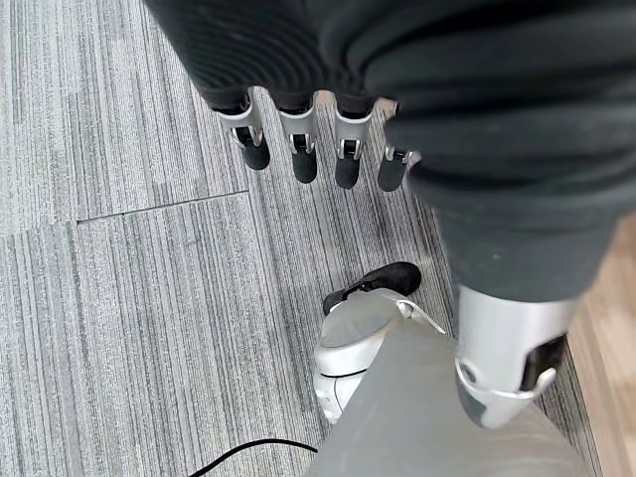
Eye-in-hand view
The range from the camera to the point at column 262, row 55 is 71 millimeters.
Comparing how far the point at column 443, row 90 and the point at column 160, row 273 are from the camera, the nearer is the point at column 443, row 90.
Measured from the camera, the point at column 299, row 302 is 554 millimeters away.
Looking through the camera, the point at column 285, row 117 is about 145 millimeters away.
The point at column 29, row 308 lies at roughly 535 millimeters from the camera.
